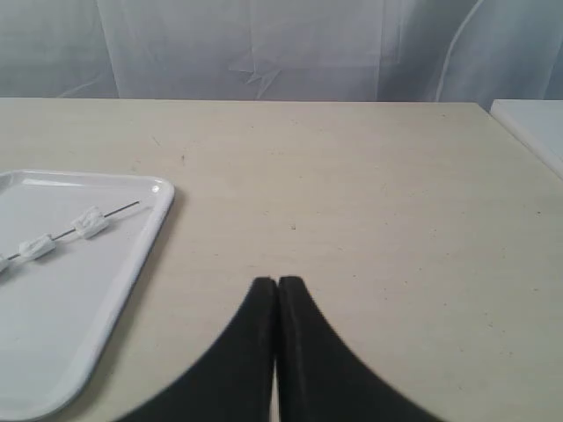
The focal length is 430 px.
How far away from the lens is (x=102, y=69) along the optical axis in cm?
77.0

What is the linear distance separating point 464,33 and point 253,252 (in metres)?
0.56

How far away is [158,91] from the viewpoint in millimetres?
789

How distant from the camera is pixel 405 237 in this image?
0.41m

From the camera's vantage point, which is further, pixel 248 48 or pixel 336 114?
pixel 248 48

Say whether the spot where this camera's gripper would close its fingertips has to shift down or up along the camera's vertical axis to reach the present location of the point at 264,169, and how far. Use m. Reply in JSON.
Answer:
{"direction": "up", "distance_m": 0.060}

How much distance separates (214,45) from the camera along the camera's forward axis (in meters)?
0.73

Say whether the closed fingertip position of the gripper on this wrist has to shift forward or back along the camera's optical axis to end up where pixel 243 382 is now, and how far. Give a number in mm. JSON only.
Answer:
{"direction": "back", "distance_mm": 51}

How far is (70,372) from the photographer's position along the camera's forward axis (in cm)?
28.6

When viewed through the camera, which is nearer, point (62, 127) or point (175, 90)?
point (62, 127)

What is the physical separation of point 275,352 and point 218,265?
0.29 m

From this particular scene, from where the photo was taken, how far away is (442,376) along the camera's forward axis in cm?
29.4

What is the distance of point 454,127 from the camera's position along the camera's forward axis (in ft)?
2.02

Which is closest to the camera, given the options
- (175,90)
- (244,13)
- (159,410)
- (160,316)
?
(159,410)

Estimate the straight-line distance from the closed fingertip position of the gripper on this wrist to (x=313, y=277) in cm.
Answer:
25.1

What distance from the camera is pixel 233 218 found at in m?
0.43

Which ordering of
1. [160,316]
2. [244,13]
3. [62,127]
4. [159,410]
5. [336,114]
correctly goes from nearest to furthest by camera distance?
1. [159,410]
2. [160,316]
3. [62,127]
4. [336,114]
5. [244,13]

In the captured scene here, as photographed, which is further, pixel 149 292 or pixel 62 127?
pixel 62 127

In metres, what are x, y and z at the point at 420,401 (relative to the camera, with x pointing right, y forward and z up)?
(0.090, 0.280, -0.134)

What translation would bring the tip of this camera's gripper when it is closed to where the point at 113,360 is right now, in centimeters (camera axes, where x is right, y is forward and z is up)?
(-11.2, 17.7, -8.2)

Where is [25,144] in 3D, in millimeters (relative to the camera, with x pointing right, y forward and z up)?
(-315, 543, 60)

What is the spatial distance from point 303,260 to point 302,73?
0.46m

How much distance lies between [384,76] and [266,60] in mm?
207

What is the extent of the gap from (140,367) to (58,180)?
10.32 inches

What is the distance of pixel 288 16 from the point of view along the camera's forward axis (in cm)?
70.3

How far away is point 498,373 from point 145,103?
56.9 cm

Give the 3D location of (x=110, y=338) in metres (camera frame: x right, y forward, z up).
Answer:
(-0.121, 0.311, -0.104)
